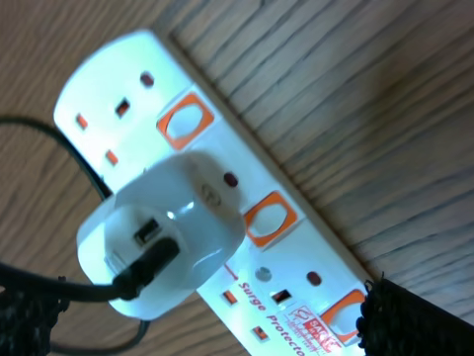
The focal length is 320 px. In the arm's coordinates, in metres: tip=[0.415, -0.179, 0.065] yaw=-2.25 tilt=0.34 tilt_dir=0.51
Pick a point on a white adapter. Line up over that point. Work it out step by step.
White adapter: pixel (163, 232)
Where the gripper would land: (232, 256)
Gap right in the picture ≈ -0.022 m
Gap up in the picture ≈ 0.010 m
Picture right, in the arm's axes = (cos(yaw), sin(yaw)) = (cos(-2.25), sin(-2.25)) = (-0.628, -0.778)
Picture up, in the arm's axes = (-sin(yaw), cos(yaw)) = (0.778, -0.628)
Move = gap right * picture right + gap up * picture up = -0.022 * (-0.628, -0.778) + 0.010 * (0.778, -0.628) = (0.022, 0.011) m
Target = tip + move = (0.415, -0.179) + (0.022, 0.011) = (0.437, -0.168) m
Length of the move = sqrt(0.022^2 + 0.011^2) = 0.025 m
Lined up already (within 0.02 m)? 0.025 >= 0.02, so no
